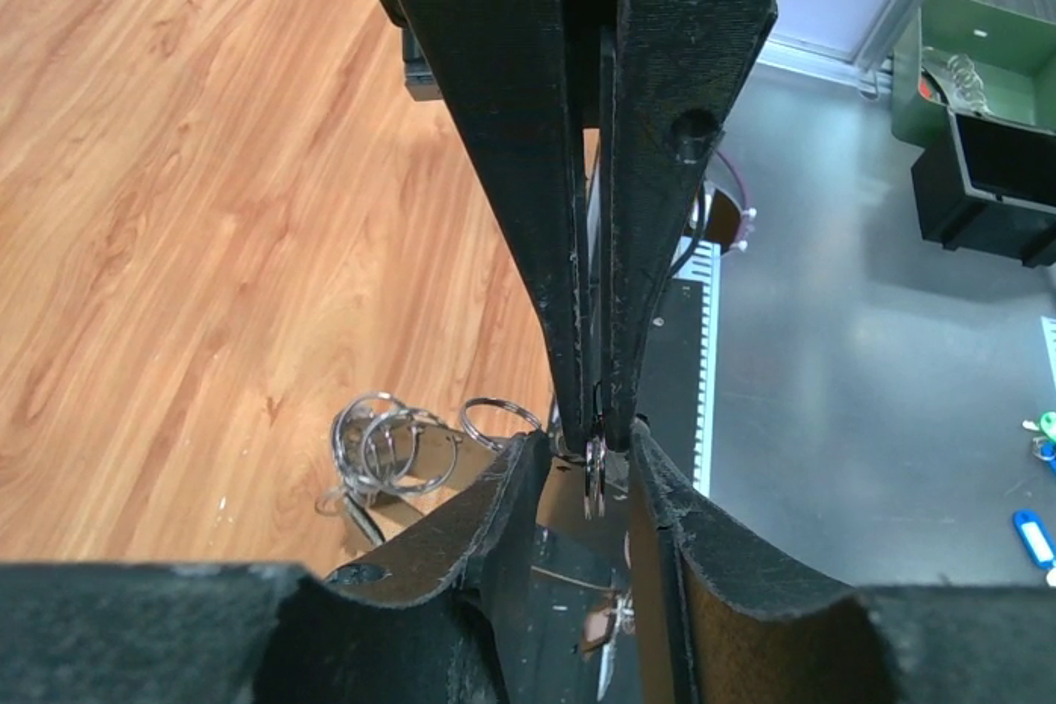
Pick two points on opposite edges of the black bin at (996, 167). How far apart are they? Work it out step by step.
Actual size ≈ 13.7 cm
Edges: (995, 253), (1022, 125)
Size in the image = √((1022 - 995)² + (253 - 125)²) = 131 px
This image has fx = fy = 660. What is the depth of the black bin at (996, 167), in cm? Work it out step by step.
Distance = focal length × actual size / size in the image = 660 × 13.7 / 131 = 69.0 cm
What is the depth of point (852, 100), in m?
0.757
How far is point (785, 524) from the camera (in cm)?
50.8
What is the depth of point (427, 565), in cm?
7.7
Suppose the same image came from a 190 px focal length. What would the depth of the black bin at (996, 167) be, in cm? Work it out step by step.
Distance = focal length × actual size / size in the image = 190 × 13.7 / 131 = 19.9 cm
